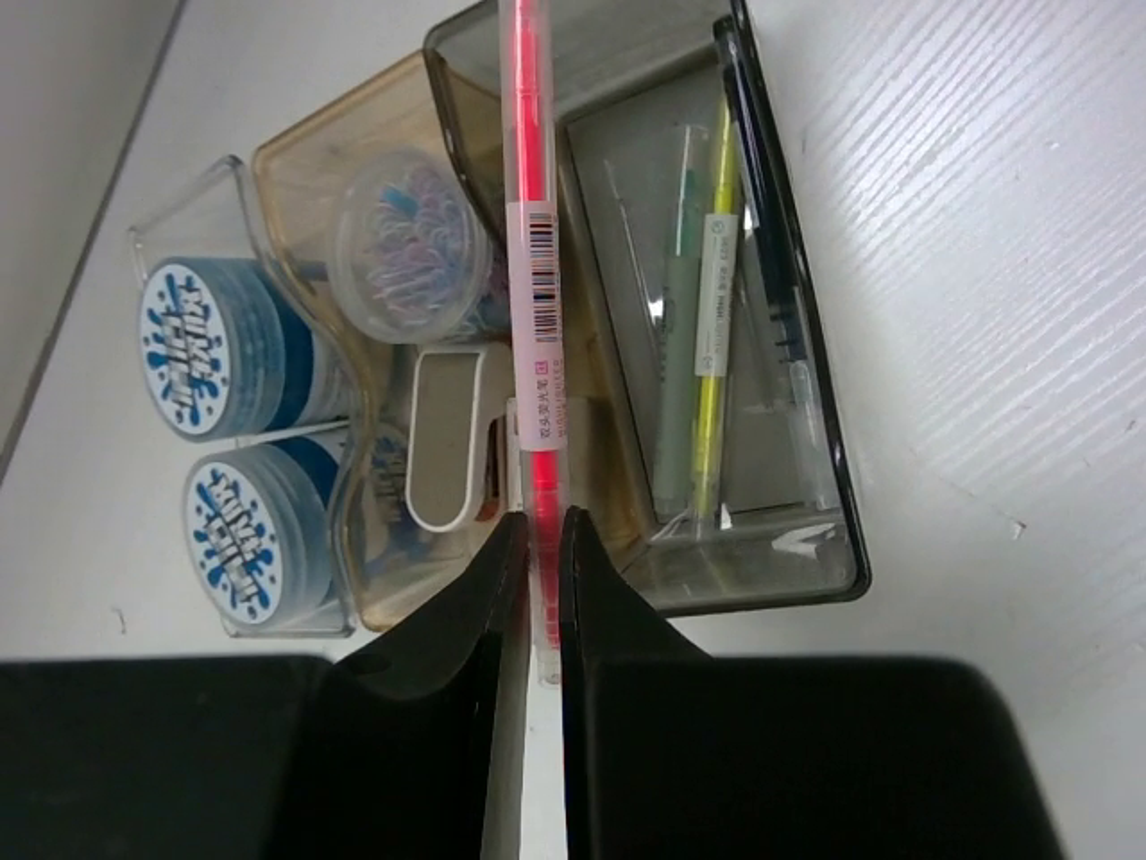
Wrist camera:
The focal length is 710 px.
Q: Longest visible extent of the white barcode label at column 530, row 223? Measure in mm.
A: 48
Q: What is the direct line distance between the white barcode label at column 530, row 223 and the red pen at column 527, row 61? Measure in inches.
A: 1.1
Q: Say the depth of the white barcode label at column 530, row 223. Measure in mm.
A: 136
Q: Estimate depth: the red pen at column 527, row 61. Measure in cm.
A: 13.1
